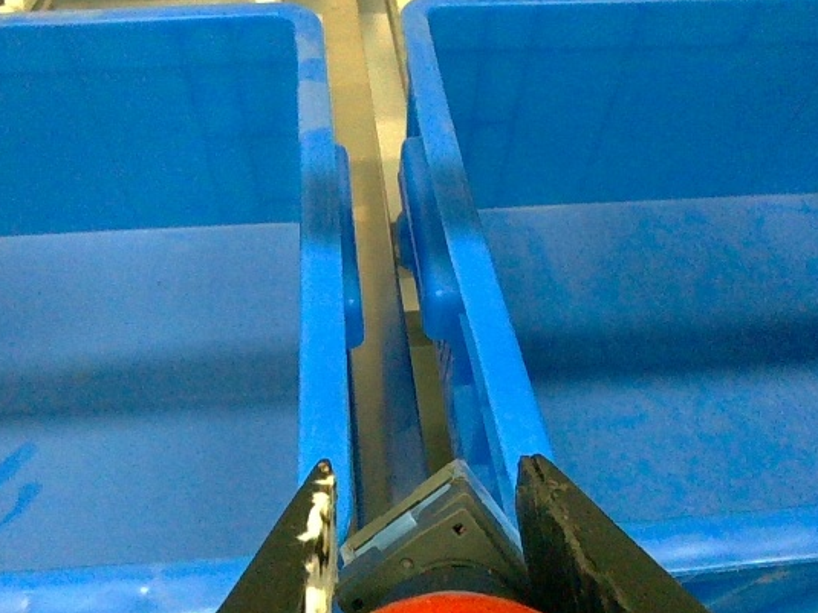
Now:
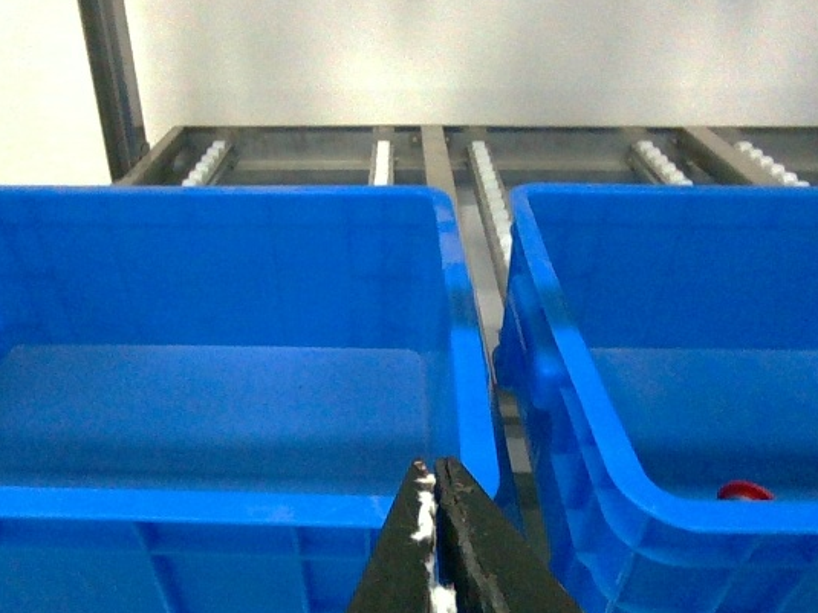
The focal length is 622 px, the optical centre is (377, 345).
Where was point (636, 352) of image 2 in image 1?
[568, 210]
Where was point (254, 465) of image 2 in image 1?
[103, 393]
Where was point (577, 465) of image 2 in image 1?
[478, 430]
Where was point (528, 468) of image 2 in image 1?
[435, 375]
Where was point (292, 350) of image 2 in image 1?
[147, 234]
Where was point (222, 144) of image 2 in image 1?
out of view
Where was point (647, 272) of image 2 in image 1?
[583, 111]
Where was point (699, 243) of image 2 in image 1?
[650, 70]
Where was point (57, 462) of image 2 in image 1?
out of view
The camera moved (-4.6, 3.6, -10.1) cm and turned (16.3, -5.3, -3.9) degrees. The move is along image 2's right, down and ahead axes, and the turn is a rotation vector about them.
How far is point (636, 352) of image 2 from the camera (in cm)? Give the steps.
Match in image 1: (568, 210)
Lens distortion: small
Corrected for the turn = (568, 210) rotated by (-16.3, 5.3, 3.9) degrees = (632, 403)
Parallax in y = 403 - 352 = 51 px
Pixels from centre = 403 - 345 = 58 px
Depth = (focal length * move down - pixels from centre * move ahead) / parallax = (622 * 3.6 - 58 * (-10.1)) / 51 = (2239.2 - (-585.8)) / 51 = 2825 / 51 = 55.4 cm
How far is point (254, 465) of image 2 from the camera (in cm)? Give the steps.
Match in image 1: (103, 393)
Lens distortion: small
Corrected for the turn = (103, 393) rotated by (-16.3, 5.3, 3.9) degrees = (147, 557)
Parallax in x = 147 - 254 = -107 px
Pixels from centre = 147 - 377 = -230 px
Depth = (focal length * move right - pixels from centre * move ahead) / parallax = (622 * (-4.6) - (-230) * (-10.1)) / (-107) = (-2861.2 - 2323) / (-107) = -5184.2 / (-107) = 48.5 cm
